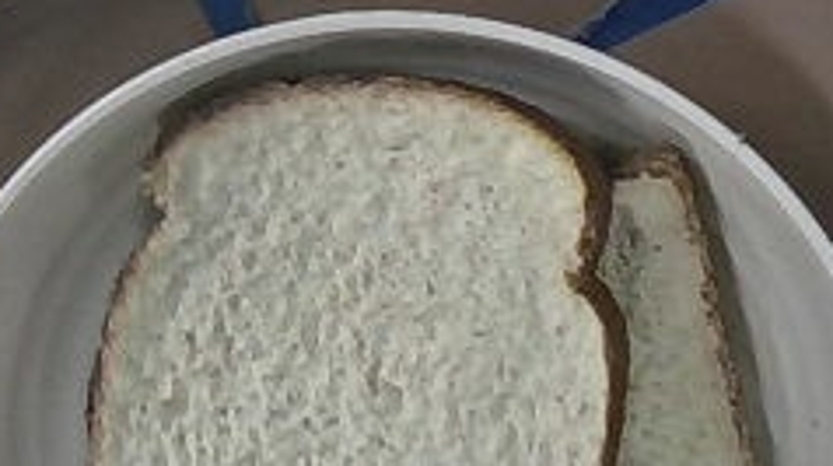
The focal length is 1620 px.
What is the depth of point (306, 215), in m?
0.31
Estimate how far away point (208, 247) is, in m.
0.31
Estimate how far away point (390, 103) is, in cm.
30.6
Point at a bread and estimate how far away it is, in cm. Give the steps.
Location: (355, 404)
Edges: (88, 424), (609, 444)
Span in pixels = √((609 − 88)² + (444 − 424)²) = 521 px
Actual span ≈ 10.3 cm
Depth = focal length × actual span / span in pixels = 1620 × 10.3 / 521 = 32.0 cm
